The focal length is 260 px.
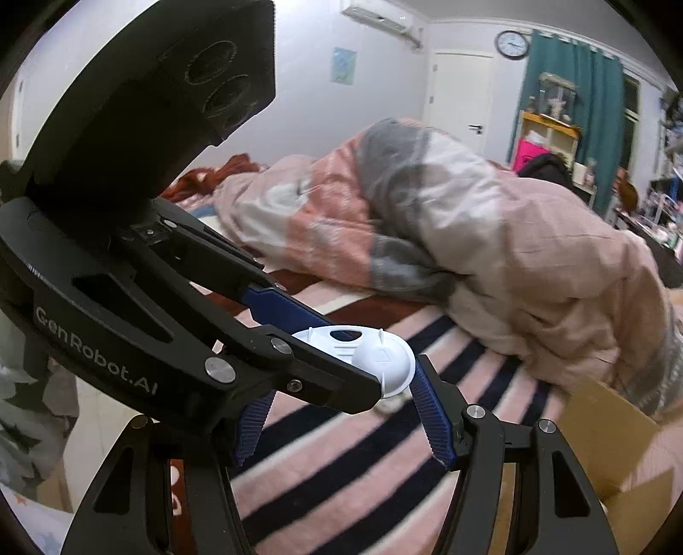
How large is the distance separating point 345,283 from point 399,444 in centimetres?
28.5

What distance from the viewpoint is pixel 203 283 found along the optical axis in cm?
11.6

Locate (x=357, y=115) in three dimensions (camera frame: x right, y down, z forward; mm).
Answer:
(171, -1844, 2316)

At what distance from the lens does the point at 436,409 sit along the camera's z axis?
0.080m

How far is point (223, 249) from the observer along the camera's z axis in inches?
4.90

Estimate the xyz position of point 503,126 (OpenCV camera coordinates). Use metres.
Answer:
(1.784, -1.806, 2.051)

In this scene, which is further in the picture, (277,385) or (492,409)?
(492,409)

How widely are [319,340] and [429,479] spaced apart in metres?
0.225

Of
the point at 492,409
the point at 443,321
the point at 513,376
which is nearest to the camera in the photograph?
the point at 492,409

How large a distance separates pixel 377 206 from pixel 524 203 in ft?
0.925

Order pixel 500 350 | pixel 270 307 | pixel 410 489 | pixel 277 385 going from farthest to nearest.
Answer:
pixel 500 350 → pixel 410 489 → pixel 270 307 → pixel 277 385

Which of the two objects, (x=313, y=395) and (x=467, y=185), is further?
(x=467, y=185)

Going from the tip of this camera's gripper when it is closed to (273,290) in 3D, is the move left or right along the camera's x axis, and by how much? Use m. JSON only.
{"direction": "left", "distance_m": 0.032}

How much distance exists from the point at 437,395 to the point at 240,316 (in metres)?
0.345

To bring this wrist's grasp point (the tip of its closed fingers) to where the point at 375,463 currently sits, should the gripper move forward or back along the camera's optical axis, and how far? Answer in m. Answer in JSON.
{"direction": "forward", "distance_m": 0.100}

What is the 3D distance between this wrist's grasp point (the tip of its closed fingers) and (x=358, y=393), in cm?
3.5

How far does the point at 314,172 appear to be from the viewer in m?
0.592

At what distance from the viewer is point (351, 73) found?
1.989 metres

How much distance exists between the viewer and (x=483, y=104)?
83.05 inches

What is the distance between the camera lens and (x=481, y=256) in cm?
33.1

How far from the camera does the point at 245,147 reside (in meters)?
1.904

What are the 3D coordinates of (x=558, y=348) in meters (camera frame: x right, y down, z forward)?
(0.326, 0.086, 0.287)

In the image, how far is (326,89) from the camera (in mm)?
1978

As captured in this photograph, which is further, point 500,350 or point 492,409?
point 500,350

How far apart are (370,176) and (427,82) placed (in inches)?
132.36

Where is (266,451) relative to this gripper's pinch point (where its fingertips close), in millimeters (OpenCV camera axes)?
(-78, 129, 99)

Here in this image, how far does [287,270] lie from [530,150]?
259.1cm
